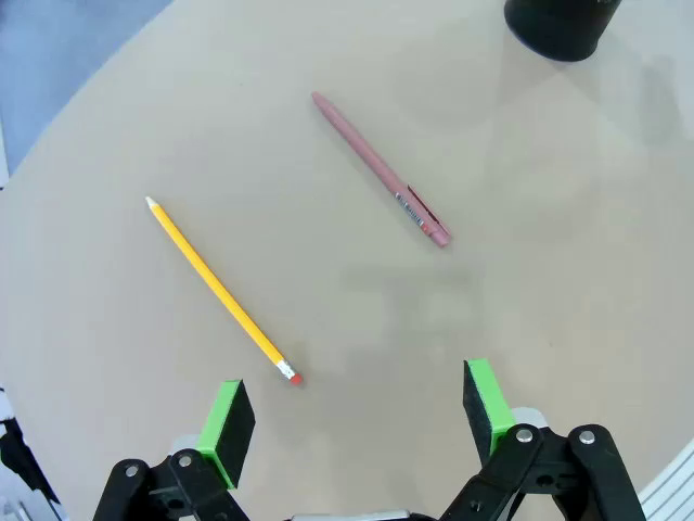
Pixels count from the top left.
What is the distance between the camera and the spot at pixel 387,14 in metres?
Around 0.272 meters.
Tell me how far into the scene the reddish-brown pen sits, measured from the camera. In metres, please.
The reddish-brown pen sits about 0.255 meters away.
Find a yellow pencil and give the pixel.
216,286
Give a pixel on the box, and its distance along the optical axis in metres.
I'd need a view that shows the box, and this one doesn't.
